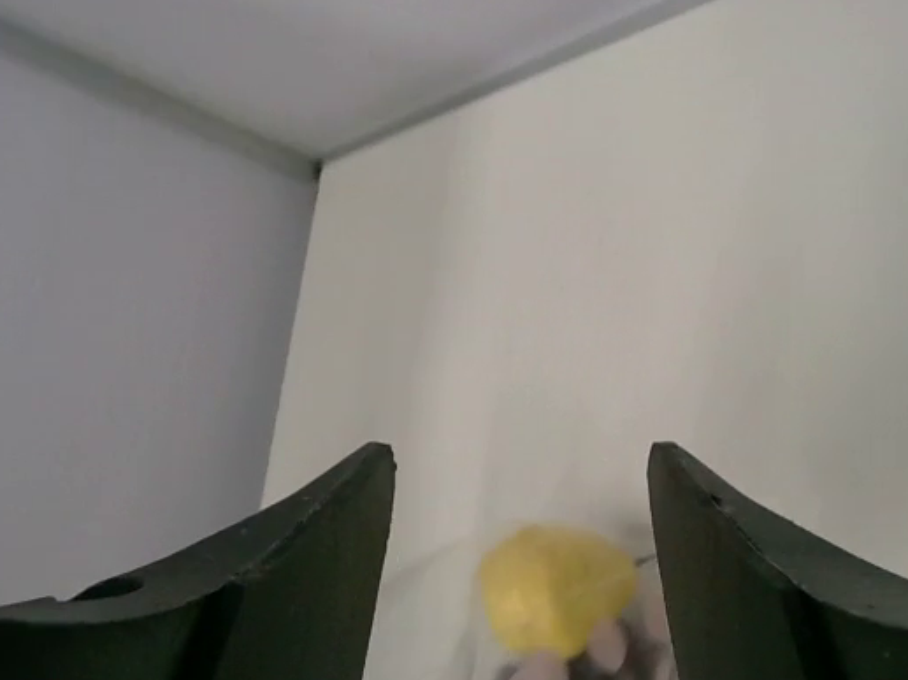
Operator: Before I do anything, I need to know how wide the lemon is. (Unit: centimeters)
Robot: approx. 9.1 centimetres
